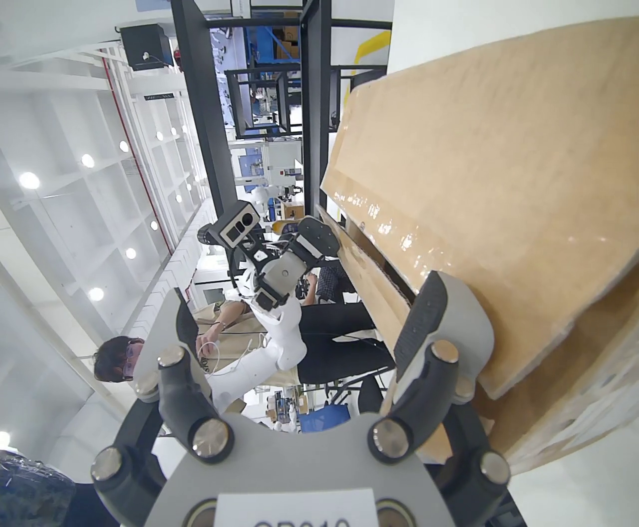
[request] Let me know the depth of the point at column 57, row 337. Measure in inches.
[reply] 107.5
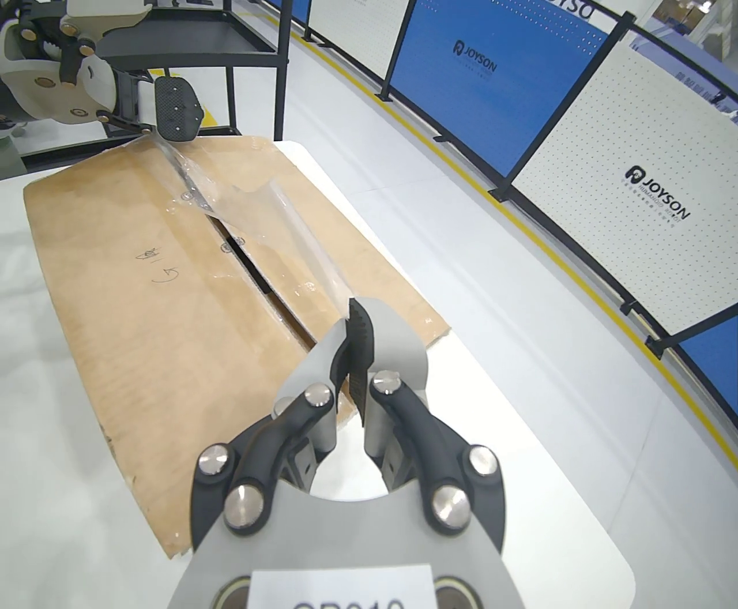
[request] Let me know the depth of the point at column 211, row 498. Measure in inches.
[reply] 2.4
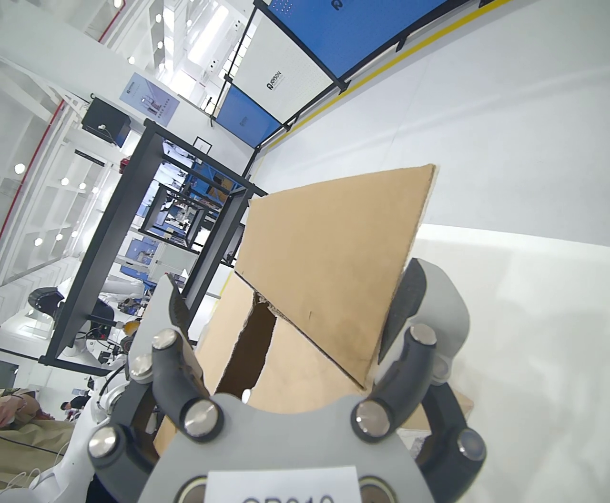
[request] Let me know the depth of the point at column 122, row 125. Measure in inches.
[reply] 127.7
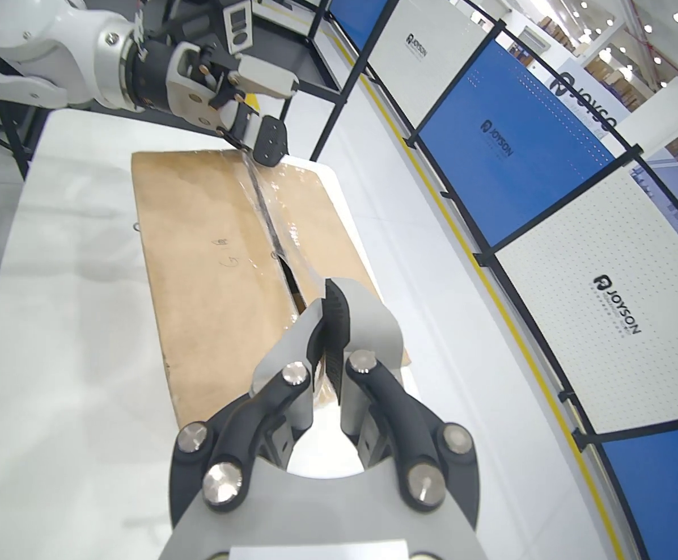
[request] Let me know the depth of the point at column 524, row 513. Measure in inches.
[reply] 48.3
